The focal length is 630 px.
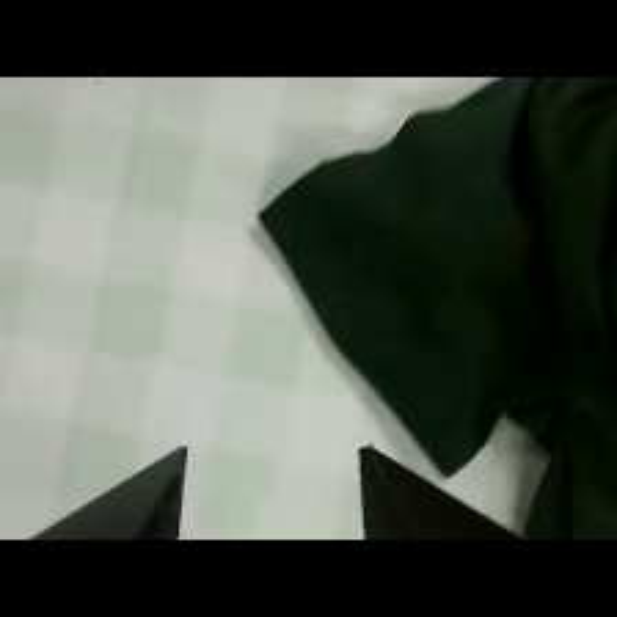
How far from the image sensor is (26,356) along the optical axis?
1.178 feet

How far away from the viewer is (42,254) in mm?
361

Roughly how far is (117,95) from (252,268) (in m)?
0.125

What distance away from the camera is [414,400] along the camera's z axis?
0.362m

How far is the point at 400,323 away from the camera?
364 millimetres

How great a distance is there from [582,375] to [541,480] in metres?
0.064

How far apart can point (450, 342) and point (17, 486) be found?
25.8 centimetres

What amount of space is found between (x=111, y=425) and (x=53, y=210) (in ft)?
0.418

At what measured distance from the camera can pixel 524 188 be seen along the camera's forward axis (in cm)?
35.7

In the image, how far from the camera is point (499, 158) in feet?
1.182

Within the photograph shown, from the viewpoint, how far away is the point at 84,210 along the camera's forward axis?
14.24 inches

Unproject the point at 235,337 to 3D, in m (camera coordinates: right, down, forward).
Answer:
(-0.019, -0.003, 0.365)

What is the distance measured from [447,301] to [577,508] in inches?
5.19

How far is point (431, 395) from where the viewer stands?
361 millimetres

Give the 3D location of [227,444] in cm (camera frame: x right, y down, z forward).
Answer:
(-2.3, 5.9, 36.4)

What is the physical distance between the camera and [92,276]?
36.2 centimetres

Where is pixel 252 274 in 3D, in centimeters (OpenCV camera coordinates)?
(-0.9, -4.0, 36.6)

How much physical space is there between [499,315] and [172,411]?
196 mm
